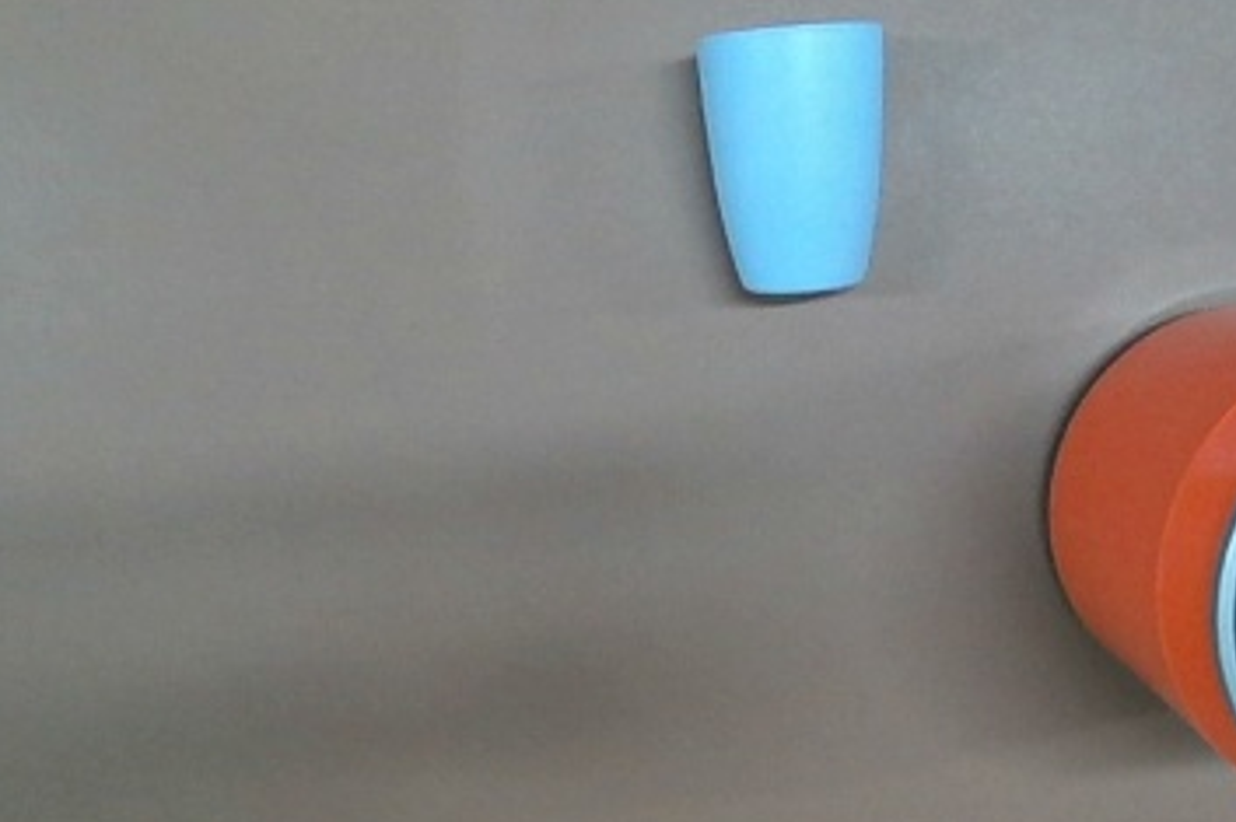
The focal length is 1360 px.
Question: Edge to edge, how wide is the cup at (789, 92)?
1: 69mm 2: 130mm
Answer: 1

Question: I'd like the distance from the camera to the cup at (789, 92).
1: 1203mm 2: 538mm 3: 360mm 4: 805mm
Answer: 2

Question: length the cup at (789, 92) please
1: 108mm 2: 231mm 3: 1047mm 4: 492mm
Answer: 1

